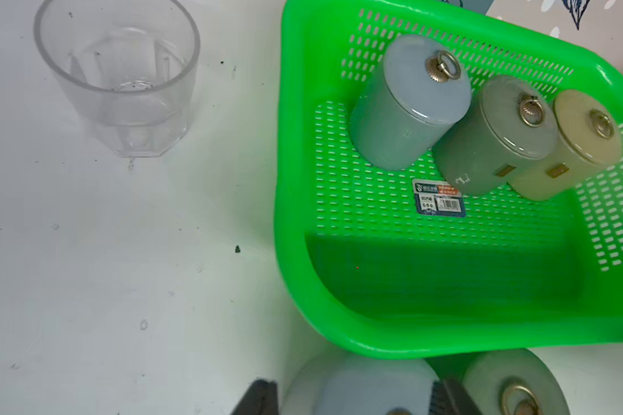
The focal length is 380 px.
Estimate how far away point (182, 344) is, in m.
0.241
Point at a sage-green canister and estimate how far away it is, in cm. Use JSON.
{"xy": [503, 136], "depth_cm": 29.0}
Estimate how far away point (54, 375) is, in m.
0.214
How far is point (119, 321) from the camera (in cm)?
23.4
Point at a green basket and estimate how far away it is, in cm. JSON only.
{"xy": [584, 266], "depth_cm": 38.5}
